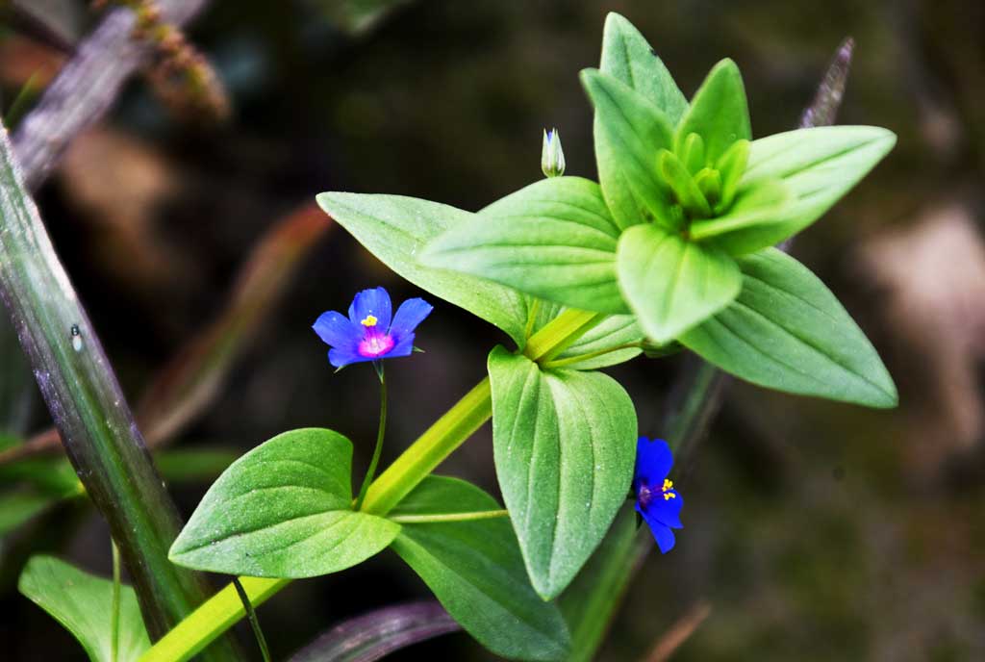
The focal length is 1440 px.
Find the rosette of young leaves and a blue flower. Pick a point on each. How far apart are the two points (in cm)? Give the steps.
Rosette of young leaves: pixel (666, 204), depth ≈ 11.6 cm
Blue flower: pixel (370, 328), depth ≈ 12.2 cm
Difference across the image ≈ 2.6 cm
Depth difference = 12.2 - 11.6 = 0.6 cm
Straight-line distance = √(difference across the image² + depth difference²) = √(2.6² + 0.6²) = 2.7 cm
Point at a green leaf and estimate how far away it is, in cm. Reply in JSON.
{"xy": [560, 461], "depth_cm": 11.7}
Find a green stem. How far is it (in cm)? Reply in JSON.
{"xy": [378, 441], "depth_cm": 12.1}
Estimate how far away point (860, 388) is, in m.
0.11
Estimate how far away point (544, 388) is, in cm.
12.0
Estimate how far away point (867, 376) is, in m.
0.11
